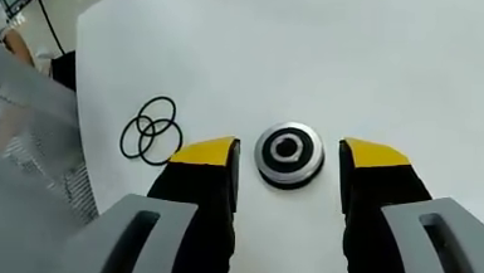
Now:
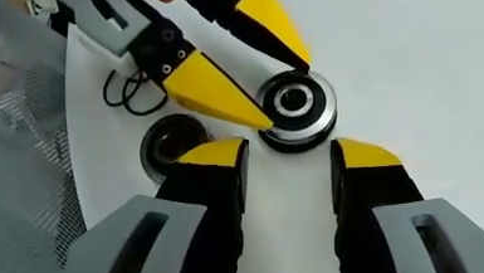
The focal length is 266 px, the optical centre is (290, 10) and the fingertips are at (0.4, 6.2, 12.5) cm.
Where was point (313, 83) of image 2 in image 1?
[303, 133]
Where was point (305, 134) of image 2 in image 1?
[297, 174]
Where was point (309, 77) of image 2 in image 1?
[300, 128]
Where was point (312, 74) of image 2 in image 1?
[302, 125]
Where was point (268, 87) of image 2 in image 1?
[265, 137]
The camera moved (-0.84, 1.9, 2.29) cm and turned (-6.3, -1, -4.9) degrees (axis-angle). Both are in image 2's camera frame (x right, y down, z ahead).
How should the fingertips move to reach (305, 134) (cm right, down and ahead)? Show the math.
In image 1: (297, 174)
Lens distortion: too large to triangulate
Estimated depth ≈ 11.4 cm
Right of the camera ≈ 0.7 cm
Down from the camera ≈ 5.7 cm
From the fingertips = (right, down, depth) − fingertips = (0.7, 5.7, 11.4) − (0.4, 6.2, 12.5) = (0.3, -0.5, -1.1) cm
Would closing now pinch that exact spot? yes
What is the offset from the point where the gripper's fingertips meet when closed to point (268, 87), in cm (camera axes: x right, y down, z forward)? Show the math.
In image 1: (265, 137)
Lens distortion: too large to triangulate
Estimated depth ≈ 13.4 cm
Right of the camera ≈ -1.2 cm
Down from the camera ≈ 4.0 cm
From the fingertips = (right, down, depth) − fingertips = (-1.2, 4.0, 13.4) − (0.4, 6.2, 12.5) = (-1.6, -2.2, 0.9) cm
Would closing now pinch that exact spot? no
